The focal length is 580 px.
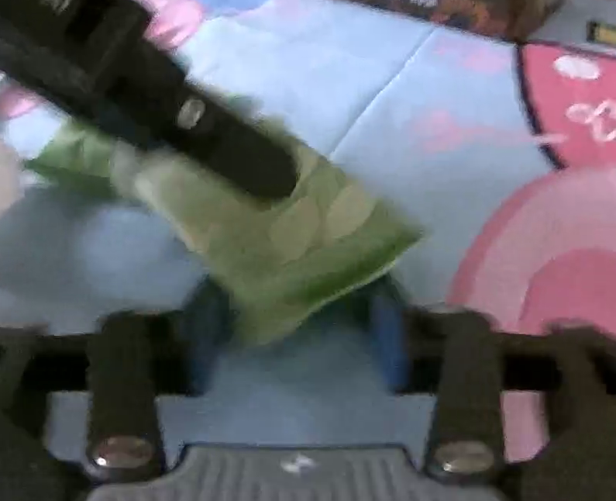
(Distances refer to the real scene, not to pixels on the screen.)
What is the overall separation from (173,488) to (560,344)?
6.3 cm

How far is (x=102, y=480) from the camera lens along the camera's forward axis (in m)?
0.057

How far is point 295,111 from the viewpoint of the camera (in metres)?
0.241

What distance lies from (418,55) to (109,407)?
0.255 metres

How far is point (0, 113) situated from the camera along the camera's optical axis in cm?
24.7

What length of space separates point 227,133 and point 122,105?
0.081 ft

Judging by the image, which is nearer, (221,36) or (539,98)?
(539,98)

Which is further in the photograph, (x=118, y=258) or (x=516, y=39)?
(x=516, y=39)

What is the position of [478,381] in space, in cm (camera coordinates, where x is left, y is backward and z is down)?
(-2.3, -7.6, 1.9)

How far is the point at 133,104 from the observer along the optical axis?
0.114 meters

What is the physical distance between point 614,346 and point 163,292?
0.128 meters

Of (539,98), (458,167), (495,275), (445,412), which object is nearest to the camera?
(445,412)

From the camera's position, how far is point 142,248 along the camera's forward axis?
185 mm

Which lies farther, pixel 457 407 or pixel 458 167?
pixel 458 167

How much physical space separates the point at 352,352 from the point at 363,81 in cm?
15.1

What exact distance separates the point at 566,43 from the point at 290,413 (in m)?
0.268

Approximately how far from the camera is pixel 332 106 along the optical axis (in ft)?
0.799

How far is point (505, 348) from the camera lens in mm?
88

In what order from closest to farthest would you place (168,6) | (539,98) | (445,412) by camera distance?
(445,412) < (539,98) < (168,6)

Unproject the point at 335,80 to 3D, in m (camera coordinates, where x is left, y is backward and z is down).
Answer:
(-0.013, -0.261, -0.079)

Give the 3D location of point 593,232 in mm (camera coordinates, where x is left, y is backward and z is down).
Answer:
(-98, -181, -3)

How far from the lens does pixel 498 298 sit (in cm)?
16.5

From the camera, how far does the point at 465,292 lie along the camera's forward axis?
0.167 metres
